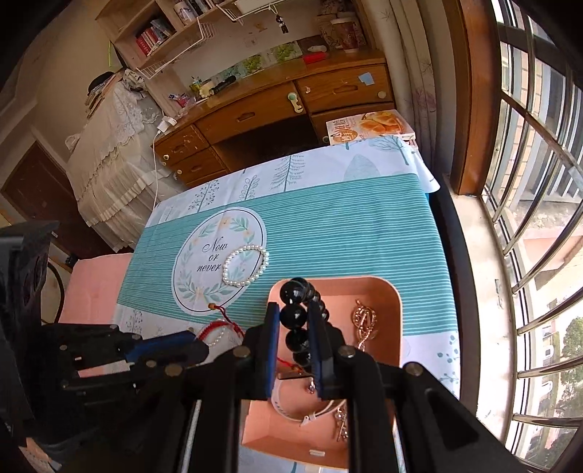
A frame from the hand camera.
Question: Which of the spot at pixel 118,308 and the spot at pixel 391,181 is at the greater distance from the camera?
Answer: the spot at pixel 118,308

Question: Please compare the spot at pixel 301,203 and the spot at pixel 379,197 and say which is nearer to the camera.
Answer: the spot at pixel 379,197

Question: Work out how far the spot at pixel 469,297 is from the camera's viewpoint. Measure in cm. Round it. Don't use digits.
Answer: fifty centimetres

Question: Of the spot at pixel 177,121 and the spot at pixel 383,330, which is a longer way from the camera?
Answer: the spot at pixel 177,121

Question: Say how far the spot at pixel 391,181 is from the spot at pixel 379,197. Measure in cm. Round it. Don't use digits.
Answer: four centimetres

